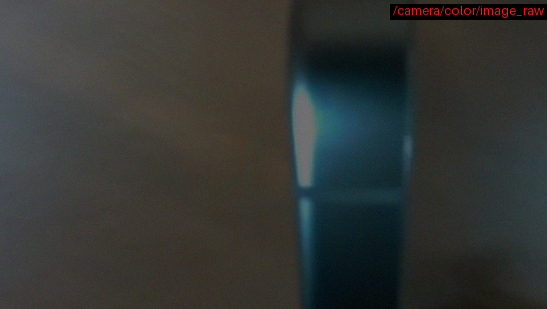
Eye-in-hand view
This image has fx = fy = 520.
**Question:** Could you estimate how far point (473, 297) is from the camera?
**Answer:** 201 millimetres.

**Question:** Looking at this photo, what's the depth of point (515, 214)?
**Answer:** 184 millimetres.

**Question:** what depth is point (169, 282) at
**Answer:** 191 millimetres.

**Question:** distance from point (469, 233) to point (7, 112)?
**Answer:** 158 millimetres.

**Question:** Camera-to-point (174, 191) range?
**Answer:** 176 millimetres.

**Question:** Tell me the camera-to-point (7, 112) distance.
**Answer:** 162 millimetres.

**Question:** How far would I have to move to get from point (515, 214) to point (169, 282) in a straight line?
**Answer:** 131 millimetres.

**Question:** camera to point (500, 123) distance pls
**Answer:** 168 millimetres.

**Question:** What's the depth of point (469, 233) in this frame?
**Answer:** 187 millimetres.

